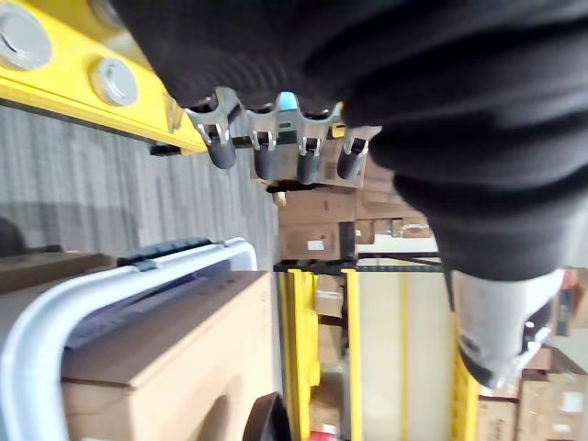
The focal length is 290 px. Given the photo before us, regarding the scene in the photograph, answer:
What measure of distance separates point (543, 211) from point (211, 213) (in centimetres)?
101.4

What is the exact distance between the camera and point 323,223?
169.8 centimetres

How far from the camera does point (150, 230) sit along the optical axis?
0.813 m

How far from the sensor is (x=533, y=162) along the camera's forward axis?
0.081 meters

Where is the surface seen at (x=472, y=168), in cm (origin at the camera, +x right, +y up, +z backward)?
(5.3, 2.1, -8.9)

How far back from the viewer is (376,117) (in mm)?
93

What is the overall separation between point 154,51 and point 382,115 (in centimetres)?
7.1

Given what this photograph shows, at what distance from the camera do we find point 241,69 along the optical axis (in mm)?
83

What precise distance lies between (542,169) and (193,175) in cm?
97.0

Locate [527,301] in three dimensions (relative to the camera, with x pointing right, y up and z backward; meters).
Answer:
(0.097, -0.028, -0.123)

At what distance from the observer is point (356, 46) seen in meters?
0.075

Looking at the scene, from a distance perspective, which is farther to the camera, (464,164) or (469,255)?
(469,255)

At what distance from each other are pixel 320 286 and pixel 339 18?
1.687m

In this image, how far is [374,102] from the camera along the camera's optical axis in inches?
3.46

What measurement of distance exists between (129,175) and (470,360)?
832 mm

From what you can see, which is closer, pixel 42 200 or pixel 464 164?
pixel 464 164

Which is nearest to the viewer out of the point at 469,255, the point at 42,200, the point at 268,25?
the point at 268,25

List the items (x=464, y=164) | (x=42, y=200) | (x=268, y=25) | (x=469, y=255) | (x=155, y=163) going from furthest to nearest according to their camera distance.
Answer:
(x=155, y=163)
(x=42, y=200)
(x=469, y=255)
(x=464, y=164)
(x=268, y=25)

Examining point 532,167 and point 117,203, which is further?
point 117,203

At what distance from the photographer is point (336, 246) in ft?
5.566

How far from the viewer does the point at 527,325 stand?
5.30 inches

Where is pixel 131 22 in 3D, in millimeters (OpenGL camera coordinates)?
(-47, 60, -79)
